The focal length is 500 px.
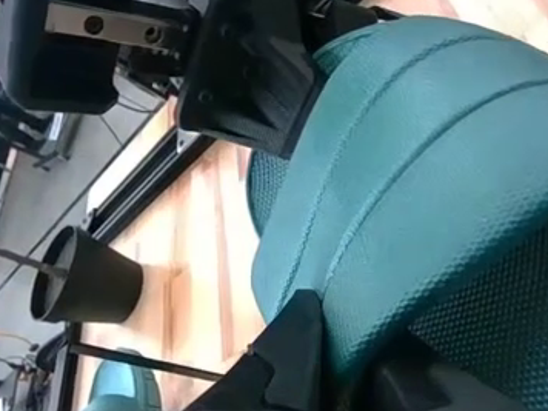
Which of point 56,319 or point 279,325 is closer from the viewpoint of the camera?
point 279,325

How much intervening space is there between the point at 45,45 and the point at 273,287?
4.24 inches

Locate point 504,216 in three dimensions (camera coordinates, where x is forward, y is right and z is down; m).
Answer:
(0.071, 0.033, 0.002)

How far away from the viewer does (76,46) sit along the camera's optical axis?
16.4 centimetres

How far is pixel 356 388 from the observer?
77 millimetres

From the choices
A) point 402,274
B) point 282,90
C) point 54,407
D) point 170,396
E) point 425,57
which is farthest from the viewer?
point 54,407

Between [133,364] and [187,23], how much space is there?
18.9 centimetres

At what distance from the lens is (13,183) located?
544.8cm

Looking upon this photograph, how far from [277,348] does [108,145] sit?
386.4 centimetres

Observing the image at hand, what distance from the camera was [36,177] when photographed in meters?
5.016

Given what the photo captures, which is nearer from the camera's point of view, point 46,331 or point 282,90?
point 282,90

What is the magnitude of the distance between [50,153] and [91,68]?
478.1 centimetres

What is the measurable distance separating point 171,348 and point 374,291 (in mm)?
470

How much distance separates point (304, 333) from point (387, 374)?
1.8 centimetres

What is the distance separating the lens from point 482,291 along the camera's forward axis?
126 millimetres

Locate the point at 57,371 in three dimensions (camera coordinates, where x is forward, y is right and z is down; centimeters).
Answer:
(67.5, -29.6, 22.8)

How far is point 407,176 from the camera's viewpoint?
8.9 centimetres

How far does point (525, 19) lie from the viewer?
0.339 metres

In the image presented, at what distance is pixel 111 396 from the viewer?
1.277ft

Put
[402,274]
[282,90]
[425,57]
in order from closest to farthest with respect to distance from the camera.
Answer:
[402,274] < [425,57] < [282,90]

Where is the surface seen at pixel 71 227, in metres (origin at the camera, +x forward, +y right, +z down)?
(0.616, -0.250, 0.027)

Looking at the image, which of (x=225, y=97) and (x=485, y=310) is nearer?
(x=485, y=310)

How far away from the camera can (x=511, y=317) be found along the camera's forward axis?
123 millimetres
